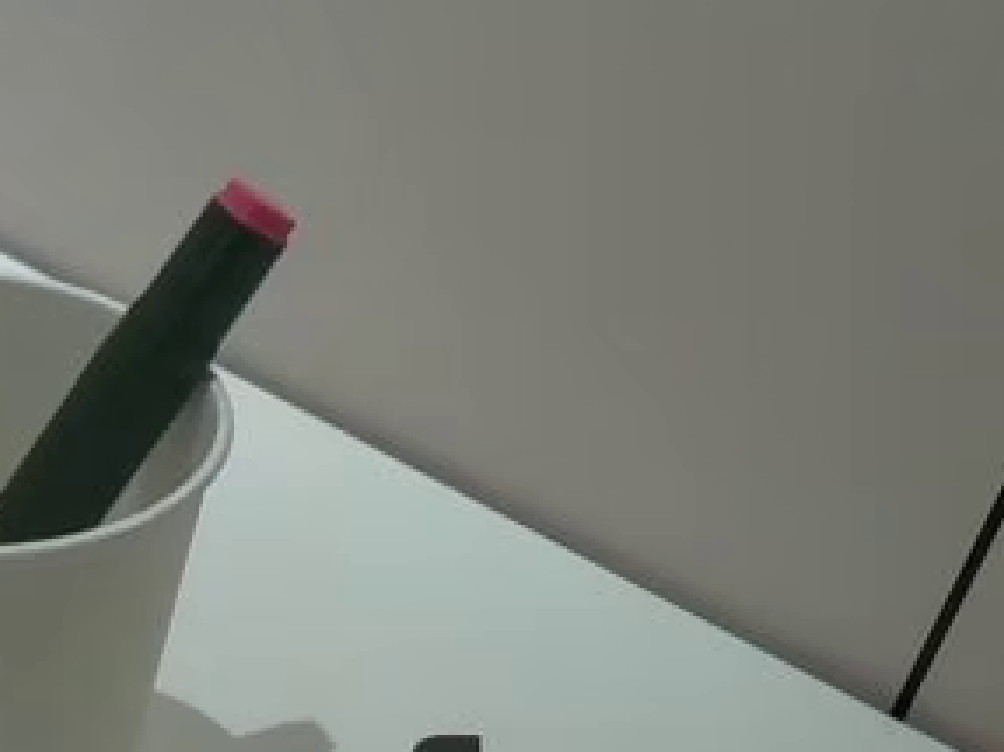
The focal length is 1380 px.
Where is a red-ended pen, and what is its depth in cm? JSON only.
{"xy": [155, 355], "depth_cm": 23.6}
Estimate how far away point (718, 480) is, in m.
0.415
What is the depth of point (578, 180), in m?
0.389
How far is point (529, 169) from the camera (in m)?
0.394
